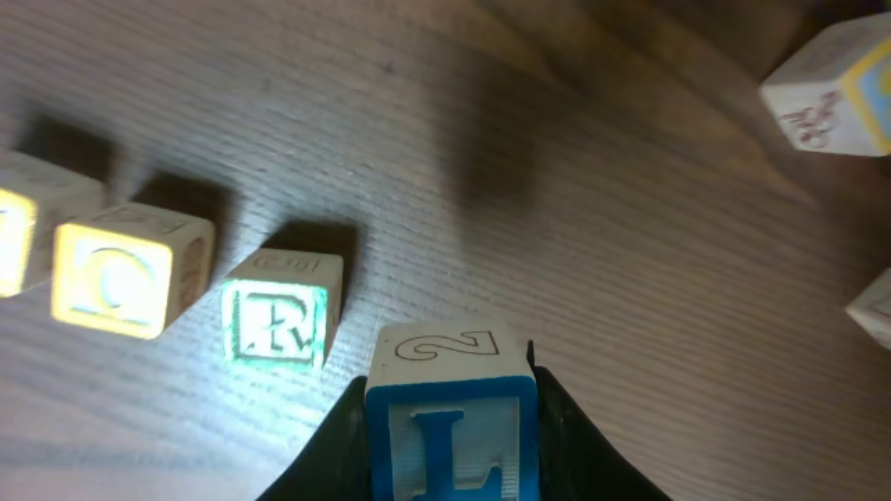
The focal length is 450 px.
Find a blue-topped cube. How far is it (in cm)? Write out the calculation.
Location: (450, 390)
Edge pixels: (366, 410), (536, 410)
Size in pixels = 536 - 366 = 170 px
True size ≈ 2.8 cm
Depth = focal length * true size / size in pixels = 450 * 2.8 / 170 = 7.4 cm
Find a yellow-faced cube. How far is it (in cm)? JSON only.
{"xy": [134, 252], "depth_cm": 12.3}
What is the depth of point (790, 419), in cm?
19.2
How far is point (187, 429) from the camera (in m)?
0.174
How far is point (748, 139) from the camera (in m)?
0.157
